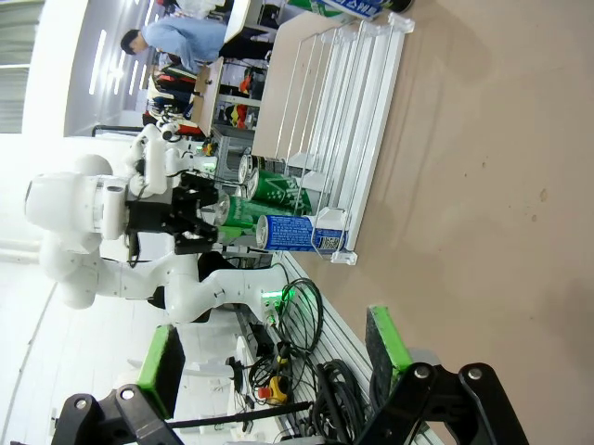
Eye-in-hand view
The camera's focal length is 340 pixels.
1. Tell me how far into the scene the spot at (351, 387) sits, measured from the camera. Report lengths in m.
0.708
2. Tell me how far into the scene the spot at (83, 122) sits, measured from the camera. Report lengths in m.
3.887
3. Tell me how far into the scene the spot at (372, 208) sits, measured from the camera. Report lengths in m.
0.486
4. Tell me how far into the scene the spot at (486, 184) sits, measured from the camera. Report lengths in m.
0.304
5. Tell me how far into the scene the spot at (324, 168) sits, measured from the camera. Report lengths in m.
0.613
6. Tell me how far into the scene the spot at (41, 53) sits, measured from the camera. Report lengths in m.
2.705
